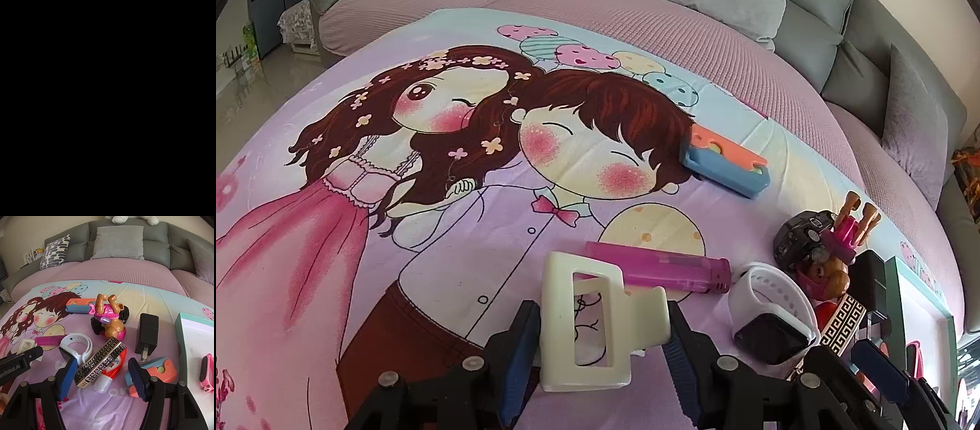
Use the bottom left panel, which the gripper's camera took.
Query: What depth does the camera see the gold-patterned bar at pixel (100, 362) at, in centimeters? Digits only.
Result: 11.3
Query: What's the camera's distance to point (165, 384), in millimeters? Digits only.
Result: 65
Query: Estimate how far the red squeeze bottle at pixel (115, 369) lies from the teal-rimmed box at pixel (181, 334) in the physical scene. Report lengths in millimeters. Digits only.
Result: 121
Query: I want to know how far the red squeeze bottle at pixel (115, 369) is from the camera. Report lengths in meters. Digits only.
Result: 0.121
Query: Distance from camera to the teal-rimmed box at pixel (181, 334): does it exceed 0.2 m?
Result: no
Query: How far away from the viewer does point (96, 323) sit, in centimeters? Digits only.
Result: 16.6
